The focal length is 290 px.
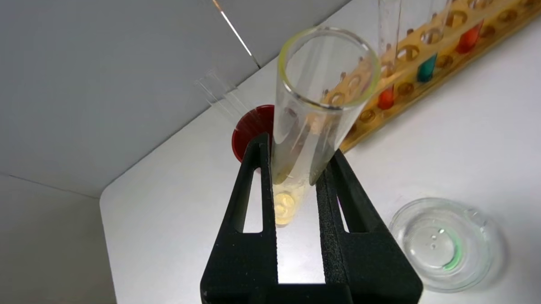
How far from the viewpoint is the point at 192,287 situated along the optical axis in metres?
0.410

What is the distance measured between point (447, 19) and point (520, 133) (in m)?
0.150

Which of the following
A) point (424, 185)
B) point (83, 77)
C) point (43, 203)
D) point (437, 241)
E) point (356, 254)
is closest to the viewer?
point (356, 254)

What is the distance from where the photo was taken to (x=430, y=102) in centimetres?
37.4

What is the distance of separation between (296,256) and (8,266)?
0.664 m

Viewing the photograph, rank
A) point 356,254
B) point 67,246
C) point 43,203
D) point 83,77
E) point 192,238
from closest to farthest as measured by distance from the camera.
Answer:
point 356,254 < point 83,77 < point 192,238 < point 43,203 < point 67,246

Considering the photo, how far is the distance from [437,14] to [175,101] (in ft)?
1.256

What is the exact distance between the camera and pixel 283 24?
1.520 feet

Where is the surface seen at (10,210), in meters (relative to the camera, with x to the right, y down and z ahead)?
(-0.461, 0.103, 0.506)

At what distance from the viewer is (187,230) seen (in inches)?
17.63

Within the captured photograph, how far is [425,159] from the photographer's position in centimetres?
35.1

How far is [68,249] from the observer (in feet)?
2.211

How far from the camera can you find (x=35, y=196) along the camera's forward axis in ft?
1.678

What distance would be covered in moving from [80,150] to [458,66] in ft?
1.857

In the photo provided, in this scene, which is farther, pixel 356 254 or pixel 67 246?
pixel 67 246

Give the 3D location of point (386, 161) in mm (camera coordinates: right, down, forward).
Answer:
(145, 13, 368)

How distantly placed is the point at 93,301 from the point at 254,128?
95.5 cm

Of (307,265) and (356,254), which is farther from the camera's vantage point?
(307,265)

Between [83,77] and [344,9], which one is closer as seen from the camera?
[83,77]

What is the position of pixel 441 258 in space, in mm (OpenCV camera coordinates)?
(181, 112, 307)

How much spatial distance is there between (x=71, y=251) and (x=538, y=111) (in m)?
0.898

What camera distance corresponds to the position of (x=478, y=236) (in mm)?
303

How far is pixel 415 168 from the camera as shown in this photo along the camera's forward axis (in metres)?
0.352
